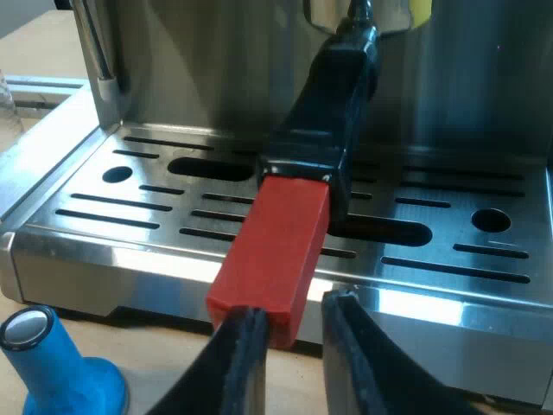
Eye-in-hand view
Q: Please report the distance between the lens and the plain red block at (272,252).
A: It's about 5.0 inches away.
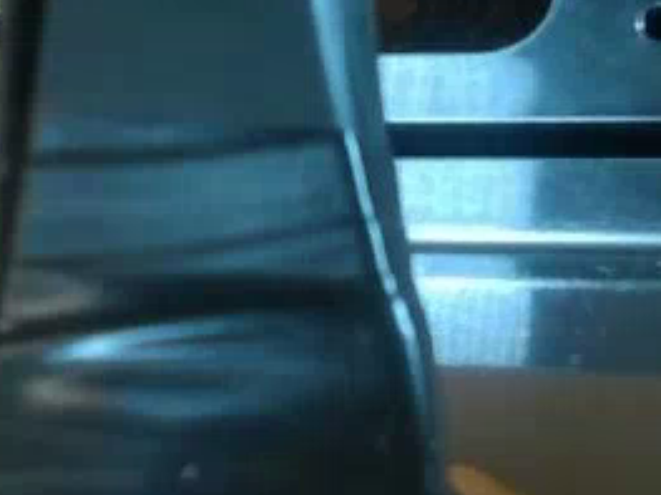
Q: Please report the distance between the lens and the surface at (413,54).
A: It's about 8.0 inches away.
